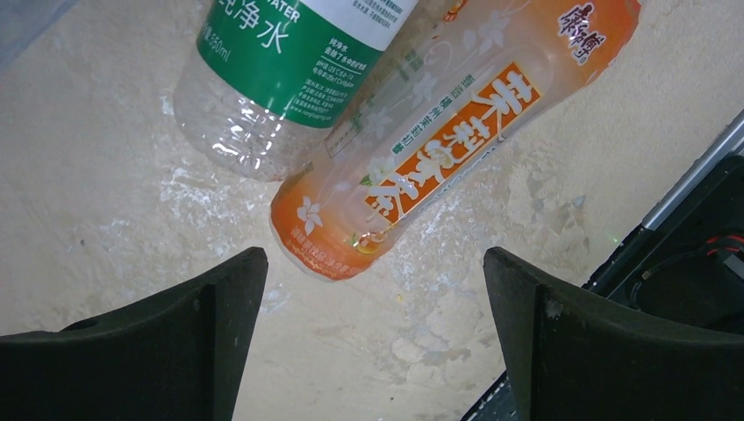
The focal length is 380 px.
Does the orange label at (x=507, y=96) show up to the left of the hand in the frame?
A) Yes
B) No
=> B) No
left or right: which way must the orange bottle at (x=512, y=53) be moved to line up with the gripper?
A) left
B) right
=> A) left
